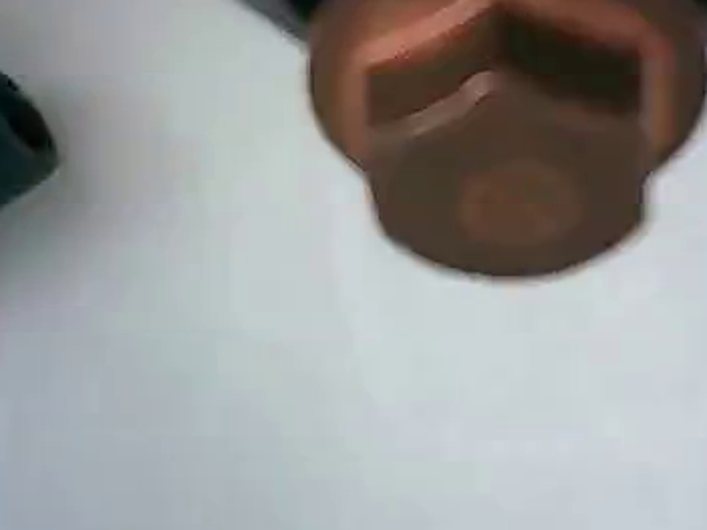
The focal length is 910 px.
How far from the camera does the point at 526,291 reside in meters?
0.291

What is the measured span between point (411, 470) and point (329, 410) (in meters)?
0.031

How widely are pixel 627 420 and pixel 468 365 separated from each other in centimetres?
5.2

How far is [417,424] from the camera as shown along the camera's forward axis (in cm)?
28.1

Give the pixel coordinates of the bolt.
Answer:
(508,87)

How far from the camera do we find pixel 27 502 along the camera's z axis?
0.258 meters

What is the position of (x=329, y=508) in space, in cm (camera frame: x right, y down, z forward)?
(-0.7, 7.3, 27.3)

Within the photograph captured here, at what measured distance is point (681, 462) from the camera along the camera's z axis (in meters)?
0.292

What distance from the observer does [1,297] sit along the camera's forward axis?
264 millimetres

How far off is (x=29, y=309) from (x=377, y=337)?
0.106 meters

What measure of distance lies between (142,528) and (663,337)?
17.1cm

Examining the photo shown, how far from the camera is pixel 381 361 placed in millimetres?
281

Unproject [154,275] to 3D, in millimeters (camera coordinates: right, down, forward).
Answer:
(-61, 3, 273)

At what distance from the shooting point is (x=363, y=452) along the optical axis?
27.7 centimetres

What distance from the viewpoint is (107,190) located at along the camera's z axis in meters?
0.273
